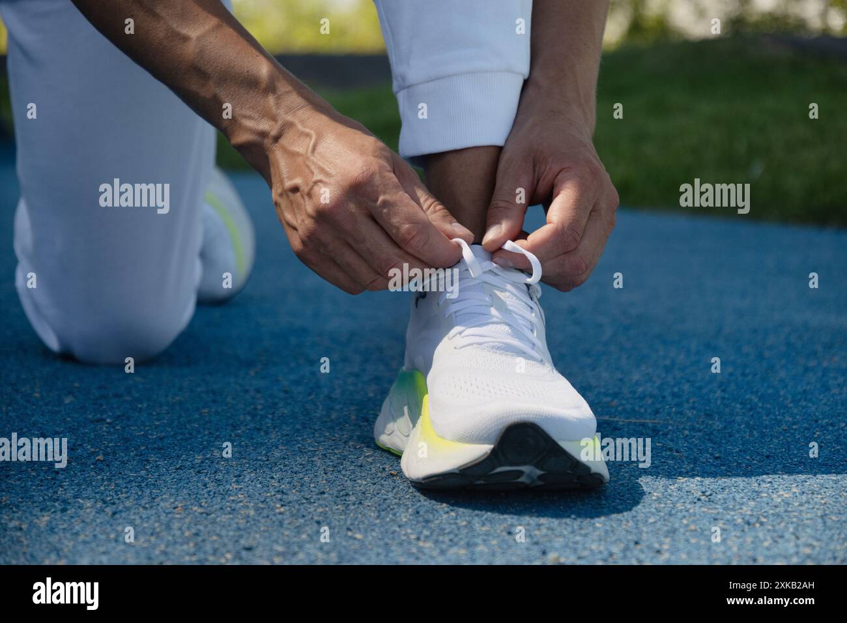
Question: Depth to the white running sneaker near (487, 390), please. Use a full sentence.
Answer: Looking through the camera, the white running sneaker near (487, 390) is about 730 mm away.

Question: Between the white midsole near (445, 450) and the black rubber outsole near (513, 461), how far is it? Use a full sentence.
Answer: In the real scene, the black rubber outsole near (513, 461) and the white midsole near (445, 450) are separated by 40 mm, point to point.

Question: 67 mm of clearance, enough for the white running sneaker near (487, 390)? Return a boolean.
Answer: False

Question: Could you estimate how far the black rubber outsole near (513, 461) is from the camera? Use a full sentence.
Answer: The black rubber outsole near (513, 461) has a depth from the camera of 702 mm.

